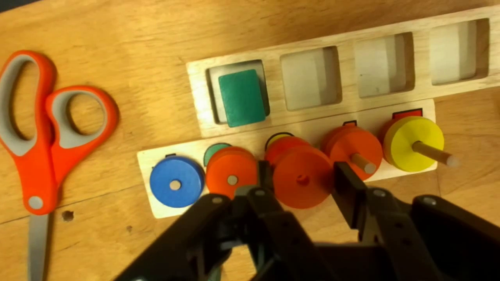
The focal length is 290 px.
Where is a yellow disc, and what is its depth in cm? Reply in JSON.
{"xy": [406, 144], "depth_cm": 18.7}
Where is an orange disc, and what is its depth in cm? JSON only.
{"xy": [302, 192], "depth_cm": 16.5}
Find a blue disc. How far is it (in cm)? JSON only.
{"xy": [177, 172], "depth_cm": 19.9}
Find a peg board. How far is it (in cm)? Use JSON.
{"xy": [254, 141], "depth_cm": 20.6}
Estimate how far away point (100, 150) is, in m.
0.22
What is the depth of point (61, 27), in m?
0.20
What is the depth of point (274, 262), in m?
0.09
